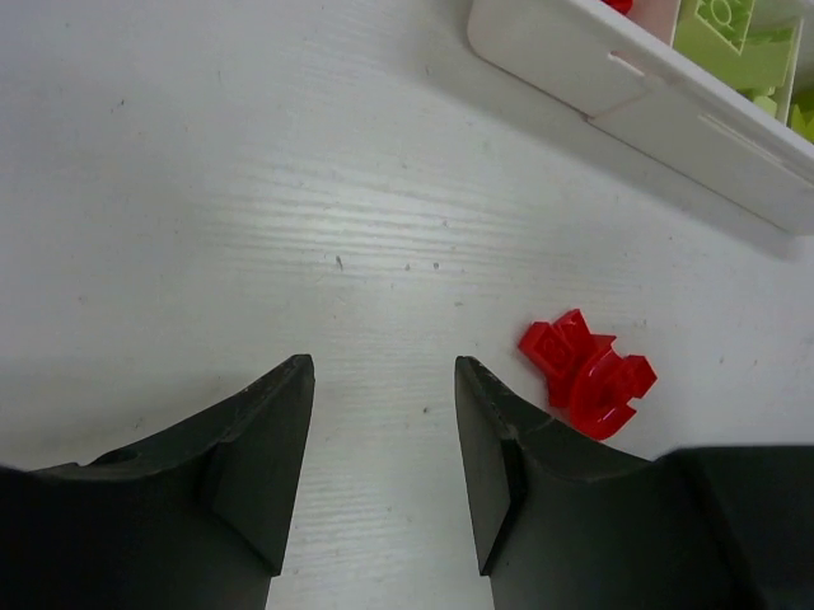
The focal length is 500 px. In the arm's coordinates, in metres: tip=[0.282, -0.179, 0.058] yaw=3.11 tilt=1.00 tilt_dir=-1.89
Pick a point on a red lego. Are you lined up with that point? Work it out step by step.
Red lego: pixel (592, 381)
Spot straight below the gripper: (341, 359)
Error right in the picture: about 0.117 m
Error up in the picture: about -0.013 m
Picture right, in the arm's axes = (cos(yaw), sin(yaw)) = (cos(3.11), sin(3.11)) = (-1.000, 0.032)
Picture up, in the arm's axes = (-sin(yaw), cos(yaw)) = (-0.032, -1.000)
Move = error right * picture right + error up * picture up = 0.117 * (-1.000, 0.032) + (-0.013) * (-0.032, -1.000) = (-0.117, 0.017) m
New position = tip + move = (0.282, -0.179) + (-0.117, 0.017) = (0.165, -0.162) m
Length of the move = sqrt((-0.117)^2 + 0.017^2) = 0.118 m
Lined up (within 0.02 m)? 0.118 >= 0.02, so no
